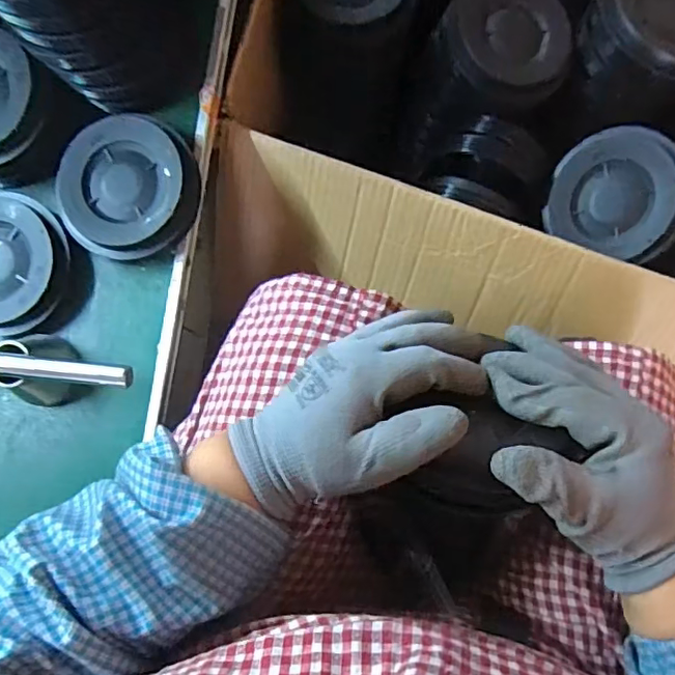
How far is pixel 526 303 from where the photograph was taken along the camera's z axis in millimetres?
553

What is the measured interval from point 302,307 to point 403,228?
0.185m

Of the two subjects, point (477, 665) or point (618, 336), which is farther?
point (618, 336)

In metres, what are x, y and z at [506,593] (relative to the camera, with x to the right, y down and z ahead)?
(0.118, 0.180, 0.377)

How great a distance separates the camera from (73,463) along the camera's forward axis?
0.512m

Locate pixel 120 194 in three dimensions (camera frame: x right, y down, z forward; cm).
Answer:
(-18.4, -11.6, 52.4)

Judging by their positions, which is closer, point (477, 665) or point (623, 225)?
point (477, 665)

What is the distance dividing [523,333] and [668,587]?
16.4 cm

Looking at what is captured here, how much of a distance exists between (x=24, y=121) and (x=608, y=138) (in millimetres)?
505

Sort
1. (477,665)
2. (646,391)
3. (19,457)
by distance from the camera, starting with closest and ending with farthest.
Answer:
1. (477,665)
2. (646,391)
3. (19,457)

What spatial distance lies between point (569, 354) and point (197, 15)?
0.446 meters

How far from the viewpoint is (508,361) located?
330mm

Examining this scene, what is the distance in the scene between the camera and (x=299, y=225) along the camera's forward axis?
0.605 m

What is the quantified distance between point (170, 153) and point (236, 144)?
0.295ft

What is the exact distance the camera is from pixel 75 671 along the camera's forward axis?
273 mm

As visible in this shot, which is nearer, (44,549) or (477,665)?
(477,665)

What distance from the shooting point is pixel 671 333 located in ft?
1.713

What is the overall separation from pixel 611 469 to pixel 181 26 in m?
0.510

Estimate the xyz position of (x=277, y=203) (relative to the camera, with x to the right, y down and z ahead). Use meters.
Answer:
(-0.059, -0.125, 0.600)

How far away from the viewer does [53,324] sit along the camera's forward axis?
1.802ft

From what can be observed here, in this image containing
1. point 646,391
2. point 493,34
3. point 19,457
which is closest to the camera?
point 646,391

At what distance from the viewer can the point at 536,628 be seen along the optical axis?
356 mm

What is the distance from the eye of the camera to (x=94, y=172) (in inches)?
20.84
